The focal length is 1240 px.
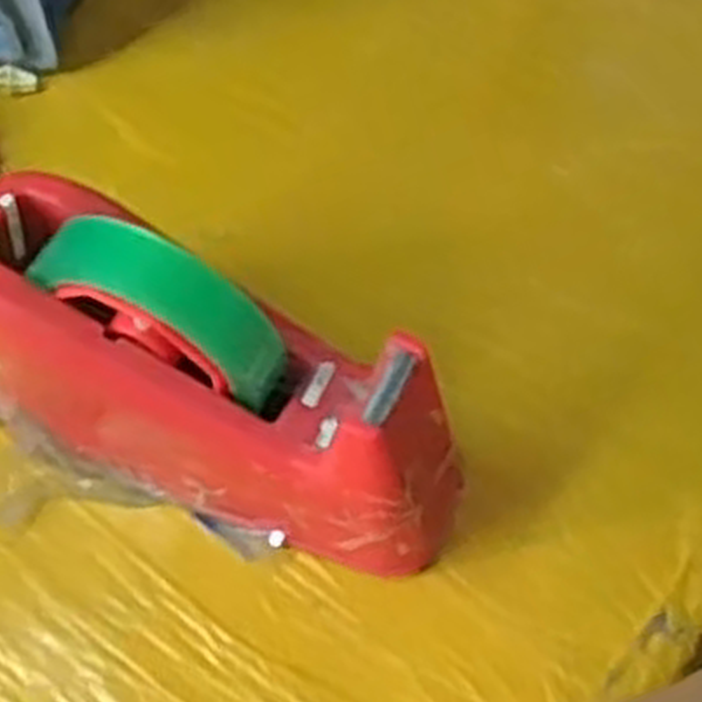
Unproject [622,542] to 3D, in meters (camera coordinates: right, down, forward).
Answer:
(0.109, 0.076, 0.496)

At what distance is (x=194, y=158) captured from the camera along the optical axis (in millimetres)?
607

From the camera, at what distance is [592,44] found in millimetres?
639

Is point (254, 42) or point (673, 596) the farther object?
point (254, 42)

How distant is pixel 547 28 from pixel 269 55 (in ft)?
0.488

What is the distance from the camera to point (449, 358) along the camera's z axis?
54.8 centimetres

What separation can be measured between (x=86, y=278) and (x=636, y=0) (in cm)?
36.8

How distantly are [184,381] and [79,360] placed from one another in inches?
1.70

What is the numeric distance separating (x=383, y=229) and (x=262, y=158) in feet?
0.242

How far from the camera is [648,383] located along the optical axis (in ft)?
1.773

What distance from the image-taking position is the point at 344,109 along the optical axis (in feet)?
2.031

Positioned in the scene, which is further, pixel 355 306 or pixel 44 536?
pixel 355 306

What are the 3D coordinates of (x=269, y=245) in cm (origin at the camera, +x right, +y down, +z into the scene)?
(-3.8, -5.0, 58.1)

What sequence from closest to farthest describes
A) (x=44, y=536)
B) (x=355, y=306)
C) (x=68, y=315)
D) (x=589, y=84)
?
(x=68, y=315), (x=44, y=536), (x=355, y=306), (x=589, y=84)

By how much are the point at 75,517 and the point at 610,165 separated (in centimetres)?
30.1

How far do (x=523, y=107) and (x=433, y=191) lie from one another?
0.232 ft

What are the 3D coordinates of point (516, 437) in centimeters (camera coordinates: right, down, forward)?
(7.0, 3.6, 52.6)

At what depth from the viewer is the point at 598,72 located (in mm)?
630

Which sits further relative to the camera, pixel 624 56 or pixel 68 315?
pixel 624 56

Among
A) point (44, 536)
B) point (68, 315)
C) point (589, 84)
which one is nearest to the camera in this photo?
point (68, 315)

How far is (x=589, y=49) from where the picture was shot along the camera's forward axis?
637mm

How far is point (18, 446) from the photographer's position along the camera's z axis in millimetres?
518

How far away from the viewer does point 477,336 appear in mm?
554
